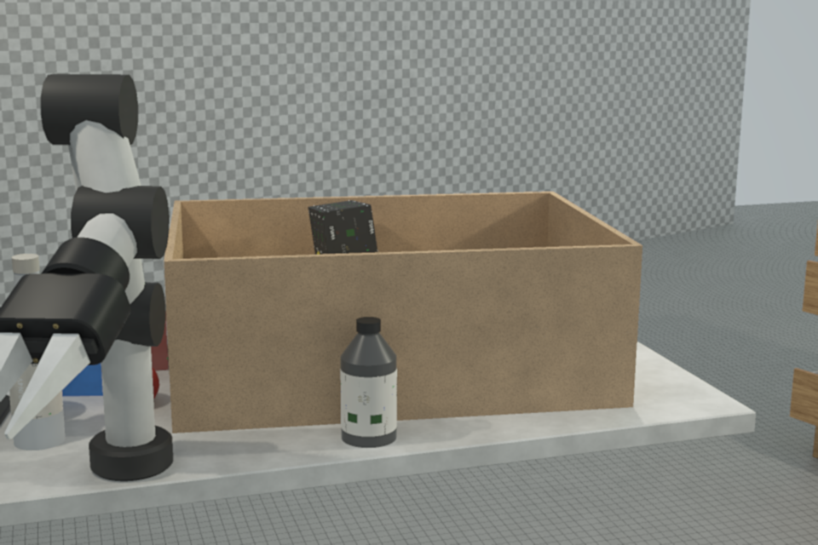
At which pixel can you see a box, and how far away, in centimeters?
(342,228), 152.6 centimeters

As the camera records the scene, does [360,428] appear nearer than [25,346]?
No

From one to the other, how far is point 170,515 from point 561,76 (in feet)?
10.979

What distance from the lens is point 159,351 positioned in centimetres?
163.3

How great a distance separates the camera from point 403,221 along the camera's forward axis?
5.898 ft

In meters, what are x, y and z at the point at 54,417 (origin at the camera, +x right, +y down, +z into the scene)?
(-0.424, 0.174, 1.362)

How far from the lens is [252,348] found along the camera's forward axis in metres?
1.402

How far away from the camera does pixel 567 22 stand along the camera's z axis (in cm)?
547.7

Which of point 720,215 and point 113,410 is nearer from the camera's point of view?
point 113,410

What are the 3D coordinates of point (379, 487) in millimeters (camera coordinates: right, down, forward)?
(-79, 581, 3066)

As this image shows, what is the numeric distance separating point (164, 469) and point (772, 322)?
374.8cm

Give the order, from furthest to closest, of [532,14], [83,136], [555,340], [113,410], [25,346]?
[532,14]
[555,340]
[113,410]
[83,136]
[25,346]

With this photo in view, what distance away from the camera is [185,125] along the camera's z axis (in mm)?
4421

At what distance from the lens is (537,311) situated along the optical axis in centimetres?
145.2

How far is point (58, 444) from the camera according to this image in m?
1.372

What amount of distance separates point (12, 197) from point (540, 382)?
3.085m

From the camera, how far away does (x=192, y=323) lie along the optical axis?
1.381 meters

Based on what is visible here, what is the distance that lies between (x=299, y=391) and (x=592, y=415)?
38.2 centimetres
